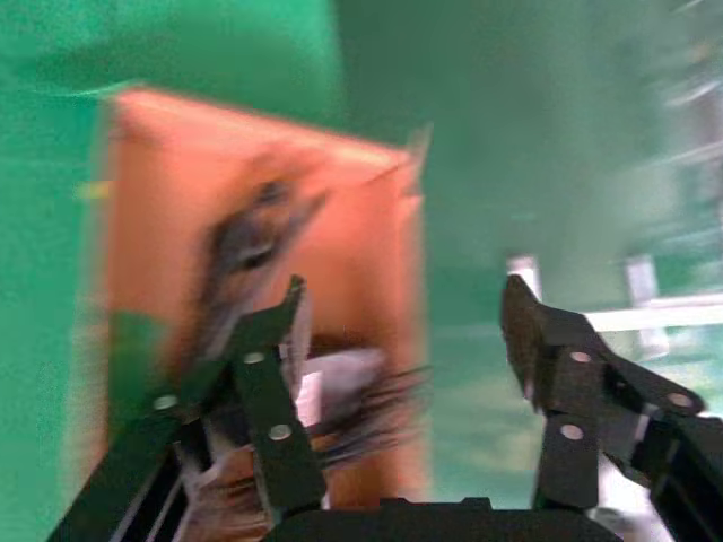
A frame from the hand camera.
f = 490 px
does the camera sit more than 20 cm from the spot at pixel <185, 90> Yes
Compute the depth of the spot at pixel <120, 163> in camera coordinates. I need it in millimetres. 307 mm
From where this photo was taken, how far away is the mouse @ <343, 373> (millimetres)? 366 mm
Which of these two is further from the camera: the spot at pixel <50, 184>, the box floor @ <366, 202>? The box floor @ <366, 202>
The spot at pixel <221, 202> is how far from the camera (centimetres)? 34.4 cm
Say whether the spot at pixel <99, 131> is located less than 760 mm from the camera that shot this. Yes
